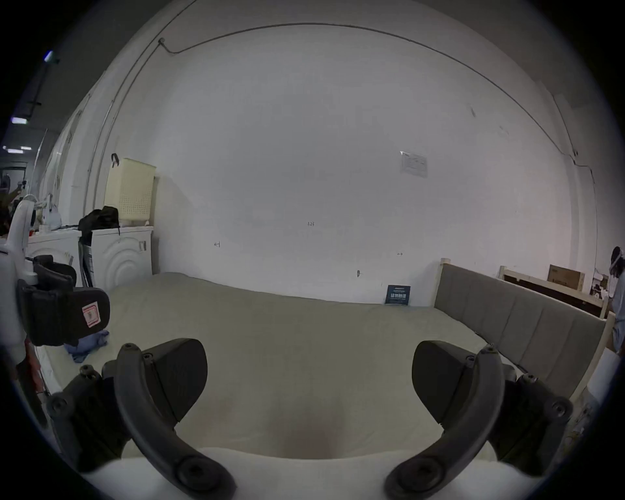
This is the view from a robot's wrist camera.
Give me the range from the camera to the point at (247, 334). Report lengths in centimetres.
It's roughly 62.7 cm from the lens.

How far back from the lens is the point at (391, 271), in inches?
Depth: 45.1 in.

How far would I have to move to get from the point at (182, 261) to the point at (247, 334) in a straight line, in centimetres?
I'd say 97.0 cm.

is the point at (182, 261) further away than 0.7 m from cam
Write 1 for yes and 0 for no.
1

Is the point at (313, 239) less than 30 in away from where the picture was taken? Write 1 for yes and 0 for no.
0

